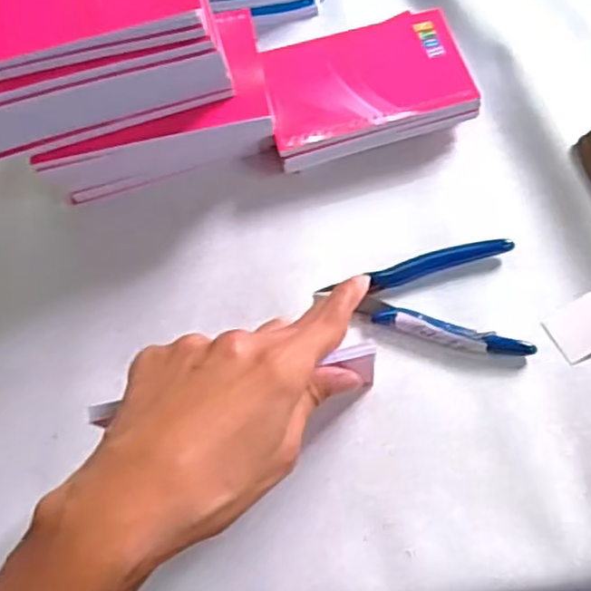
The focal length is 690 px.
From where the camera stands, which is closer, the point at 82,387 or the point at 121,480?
the point at 121,480

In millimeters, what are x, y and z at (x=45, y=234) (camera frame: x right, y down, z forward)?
(-159, -41, 459)

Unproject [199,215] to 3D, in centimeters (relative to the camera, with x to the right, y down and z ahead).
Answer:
(-6.1, -5.3, 45.0)

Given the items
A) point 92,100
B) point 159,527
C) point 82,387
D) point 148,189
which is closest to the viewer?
point 159,527

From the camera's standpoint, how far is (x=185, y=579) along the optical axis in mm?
365

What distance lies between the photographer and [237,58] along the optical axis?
0.389 metres

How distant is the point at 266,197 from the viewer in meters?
0.449

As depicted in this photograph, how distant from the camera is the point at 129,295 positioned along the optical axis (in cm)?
44.2

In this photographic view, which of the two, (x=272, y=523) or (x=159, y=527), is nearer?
(x=159, y=527)

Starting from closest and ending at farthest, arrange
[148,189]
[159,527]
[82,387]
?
[159,527] < [82,387] < [148,189]

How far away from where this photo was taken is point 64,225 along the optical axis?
1.507ft

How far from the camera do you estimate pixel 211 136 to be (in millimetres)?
461

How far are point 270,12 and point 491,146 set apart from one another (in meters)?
0.195

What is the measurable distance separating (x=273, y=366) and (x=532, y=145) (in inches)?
10.08

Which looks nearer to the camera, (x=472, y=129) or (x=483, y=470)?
(x=483, y=470)

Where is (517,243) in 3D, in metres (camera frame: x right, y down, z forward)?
(0.138, -0.032, 0.414)

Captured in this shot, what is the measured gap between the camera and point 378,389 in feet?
1.287

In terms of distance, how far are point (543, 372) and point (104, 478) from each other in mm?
243

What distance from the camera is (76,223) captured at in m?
0.459

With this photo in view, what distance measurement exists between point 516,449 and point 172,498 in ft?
0.647

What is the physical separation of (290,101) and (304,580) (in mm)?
278

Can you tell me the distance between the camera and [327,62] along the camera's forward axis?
1.461ft
